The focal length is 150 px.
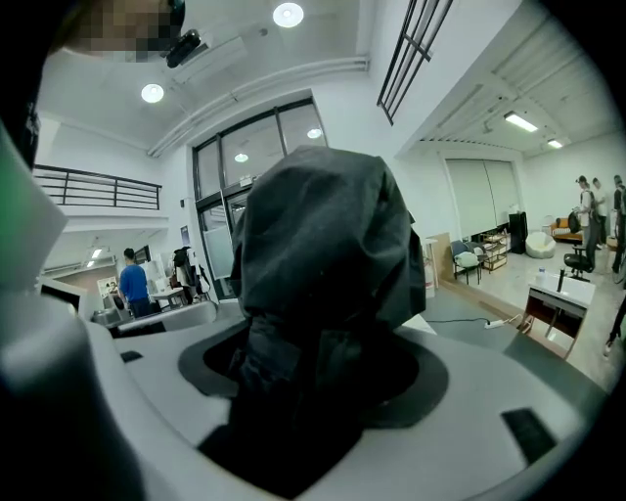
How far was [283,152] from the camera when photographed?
9.343ft

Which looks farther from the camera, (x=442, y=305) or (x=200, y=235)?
(x=200, y=235)

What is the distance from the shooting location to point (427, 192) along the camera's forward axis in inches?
91.55

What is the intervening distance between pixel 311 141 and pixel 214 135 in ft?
8.700

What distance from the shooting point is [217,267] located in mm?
3337

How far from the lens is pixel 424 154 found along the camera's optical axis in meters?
2.217

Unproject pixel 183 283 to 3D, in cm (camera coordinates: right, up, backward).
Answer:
(-294.8, -80.8, -269.2)

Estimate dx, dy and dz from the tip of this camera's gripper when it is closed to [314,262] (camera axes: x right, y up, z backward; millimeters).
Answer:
(8, 46, 34)

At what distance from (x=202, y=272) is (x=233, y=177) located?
7.585ft

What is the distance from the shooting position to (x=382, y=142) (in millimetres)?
2314

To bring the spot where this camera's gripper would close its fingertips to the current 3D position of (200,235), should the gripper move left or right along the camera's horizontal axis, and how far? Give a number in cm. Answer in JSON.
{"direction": "left", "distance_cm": 283.0}

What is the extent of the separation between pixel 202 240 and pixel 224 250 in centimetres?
70.0

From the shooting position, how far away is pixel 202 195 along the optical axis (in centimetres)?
319.6

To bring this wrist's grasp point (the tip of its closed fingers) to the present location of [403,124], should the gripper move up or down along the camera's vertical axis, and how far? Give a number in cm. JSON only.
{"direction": "up", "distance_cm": 206.4}

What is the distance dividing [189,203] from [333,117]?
3.784m

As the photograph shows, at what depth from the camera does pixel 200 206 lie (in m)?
3.162

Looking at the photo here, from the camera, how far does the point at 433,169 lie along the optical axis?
7.341 ft

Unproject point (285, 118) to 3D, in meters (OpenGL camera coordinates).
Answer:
(-0.640, 2.998, -2.761)

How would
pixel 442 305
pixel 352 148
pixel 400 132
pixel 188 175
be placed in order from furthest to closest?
pixel 188 175 > pixel 352 148 > pixel 400 132 > pixel 442 305

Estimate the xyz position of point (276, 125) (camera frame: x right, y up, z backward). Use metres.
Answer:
(-0.841, 2.830, -2.799)

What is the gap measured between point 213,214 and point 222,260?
3.826 ft

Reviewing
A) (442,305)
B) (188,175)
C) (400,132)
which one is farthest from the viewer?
(188,175)

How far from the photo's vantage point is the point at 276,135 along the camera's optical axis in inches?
111.27

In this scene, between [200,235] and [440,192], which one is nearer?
[440,192]

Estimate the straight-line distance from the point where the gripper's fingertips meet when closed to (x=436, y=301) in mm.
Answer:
2412

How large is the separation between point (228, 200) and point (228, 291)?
224.7 cm

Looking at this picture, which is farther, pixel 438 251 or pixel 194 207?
pixel 194 207
